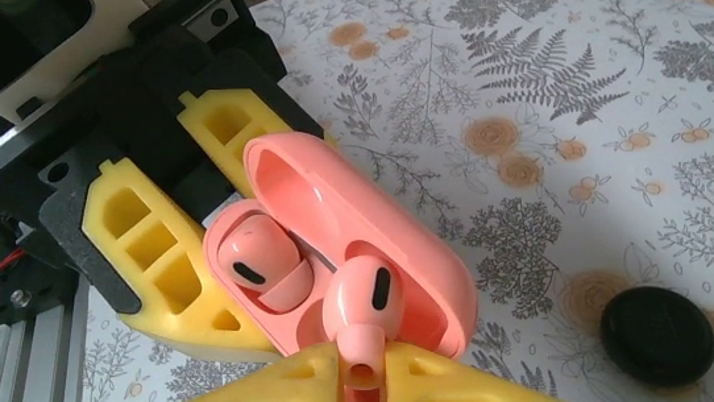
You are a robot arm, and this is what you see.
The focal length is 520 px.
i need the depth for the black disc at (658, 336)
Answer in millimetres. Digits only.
242
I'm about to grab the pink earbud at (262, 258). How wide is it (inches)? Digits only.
0.6
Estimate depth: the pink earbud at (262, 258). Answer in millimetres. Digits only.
109
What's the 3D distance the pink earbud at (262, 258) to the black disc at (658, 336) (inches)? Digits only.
8.6
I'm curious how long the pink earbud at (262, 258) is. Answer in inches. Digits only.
0.9
